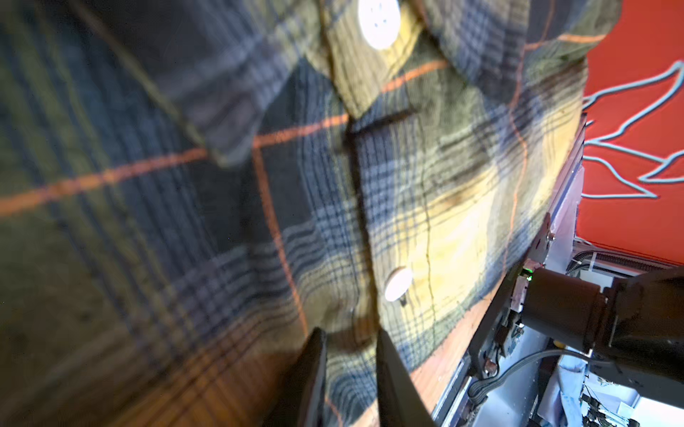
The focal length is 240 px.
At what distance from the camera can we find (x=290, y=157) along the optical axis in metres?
0.06

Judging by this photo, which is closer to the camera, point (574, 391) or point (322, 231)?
point (322, 231)

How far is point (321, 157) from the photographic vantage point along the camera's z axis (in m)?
0.07

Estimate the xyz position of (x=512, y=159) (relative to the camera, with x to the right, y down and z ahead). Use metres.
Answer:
(0.088, -0.024, 0.126)

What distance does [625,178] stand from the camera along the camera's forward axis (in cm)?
40.1

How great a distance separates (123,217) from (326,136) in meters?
0.05

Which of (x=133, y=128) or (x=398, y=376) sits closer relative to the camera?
(x=133, y=128)

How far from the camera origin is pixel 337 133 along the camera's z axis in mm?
70

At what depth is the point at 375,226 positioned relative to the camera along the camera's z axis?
0.08 m

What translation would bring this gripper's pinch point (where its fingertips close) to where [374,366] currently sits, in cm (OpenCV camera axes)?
(1.3, 1.6, 1.1)

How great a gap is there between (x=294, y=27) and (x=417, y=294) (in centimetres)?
10.7

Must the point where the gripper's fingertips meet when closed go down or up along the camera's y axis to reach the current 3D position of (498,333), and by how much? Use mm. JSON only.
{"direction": "down", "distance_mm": 72}

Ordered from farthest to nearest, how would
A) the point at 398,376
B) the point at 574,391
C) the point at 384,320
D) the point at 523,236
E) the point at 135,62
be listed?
the point at 574,391 > the point at 523,236 > the point at 384,320 > the point at 398,376 > the point at 135,62

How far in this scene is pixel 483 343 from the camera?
0.734ft

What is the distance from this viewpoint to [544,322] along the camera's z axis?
260mm

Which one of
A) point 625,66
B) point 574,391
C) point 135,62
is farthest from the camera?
point 574,391

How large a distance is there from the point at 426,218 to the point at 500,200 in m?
0.06

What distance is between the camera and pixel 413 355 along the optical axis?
131 mm

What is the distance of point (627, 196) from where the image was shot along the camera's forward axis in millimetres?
414

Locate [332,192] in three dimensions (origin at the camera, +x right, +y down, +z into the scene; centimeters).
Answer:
(-0.4, -0.5, 7.4)

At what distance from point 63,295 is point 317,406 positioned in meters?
0.06

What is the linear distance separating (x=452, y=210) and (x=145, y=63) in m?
0.11

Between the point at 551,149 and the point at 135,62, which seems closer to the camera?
the point at 135,62

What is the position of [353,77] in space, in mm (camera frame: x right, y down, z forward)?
(3, -33, 65)

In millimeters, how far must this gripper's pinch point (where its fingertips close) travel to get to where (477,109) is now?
103

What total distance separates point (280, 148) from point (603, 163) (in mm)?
579

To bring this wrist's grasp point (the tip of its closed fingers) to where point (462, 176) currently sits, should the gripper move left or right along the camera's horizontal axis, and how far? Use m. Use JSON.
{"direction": "right", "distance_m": 0.051}
